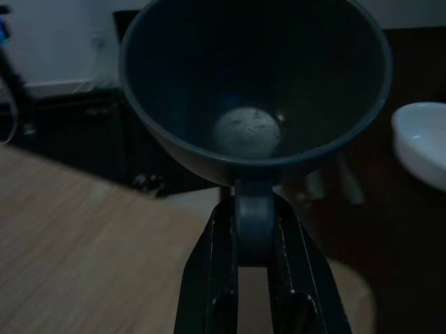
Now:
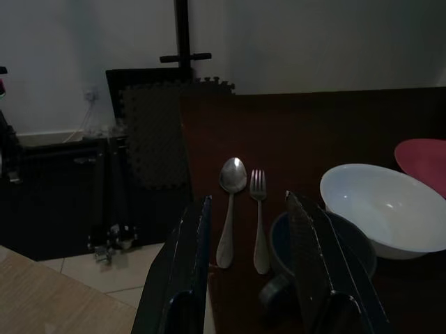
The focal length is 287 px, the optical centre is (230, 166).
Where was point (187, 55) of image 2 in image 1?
out of view
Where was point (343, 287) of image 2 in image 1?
on the gripper
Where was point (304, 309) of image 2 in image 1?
on the gripper
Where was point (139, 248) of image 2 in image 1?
[165, 198]
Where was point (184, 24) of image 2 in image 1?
out of view
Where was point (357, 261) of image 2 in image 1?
on the gripper
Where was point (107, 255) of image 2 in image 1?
hidden
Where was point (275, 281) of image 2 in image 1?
moved
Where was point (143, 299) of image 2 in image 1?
on the gripper
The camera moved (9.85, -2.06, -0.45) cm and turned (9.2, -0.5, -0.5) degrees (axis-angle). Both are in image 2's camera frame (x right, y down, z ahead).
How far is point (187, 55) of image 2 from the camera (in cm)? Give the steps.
In image 1: out of view, so can't triangulate
Depth ≈ 131.6 cm
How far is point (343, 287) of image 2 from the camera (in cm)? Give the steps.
In image 1: it moves with the camera, so can't triangulate
Depth ≈ 6.7 cm
